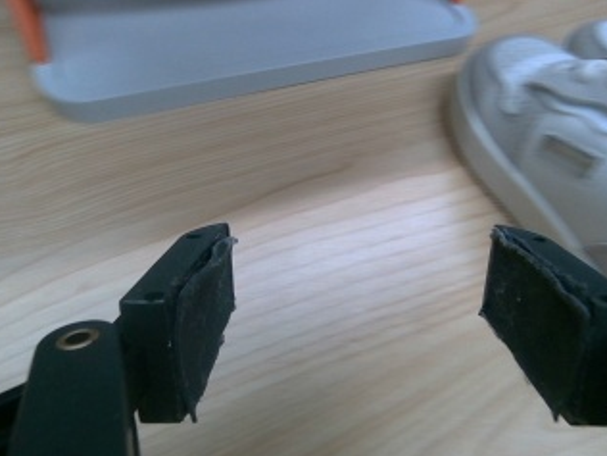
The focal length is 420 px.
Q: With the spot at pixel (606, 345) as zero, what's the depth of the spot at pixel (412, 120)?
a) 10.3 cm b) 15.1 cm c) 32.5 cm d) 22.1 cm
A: b)
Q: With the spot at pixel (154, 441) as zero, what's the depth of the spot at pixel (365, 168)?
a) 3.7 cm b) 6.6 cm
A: b)
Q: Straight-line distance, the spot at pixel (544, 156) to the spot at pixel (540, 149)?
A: 0.3 cm
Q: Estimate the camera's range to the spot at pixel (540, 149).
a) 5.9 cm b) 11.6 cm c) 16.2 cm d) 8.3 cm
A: c)
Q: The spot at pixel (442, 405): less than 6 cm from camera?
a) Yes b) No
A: b)
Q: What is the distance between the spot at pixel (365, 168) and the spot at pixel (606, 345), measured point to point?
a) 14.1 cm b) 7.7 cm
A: a)
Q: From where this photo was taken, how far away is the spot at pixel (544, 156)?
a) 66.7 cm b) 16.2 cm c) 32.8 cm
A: b)
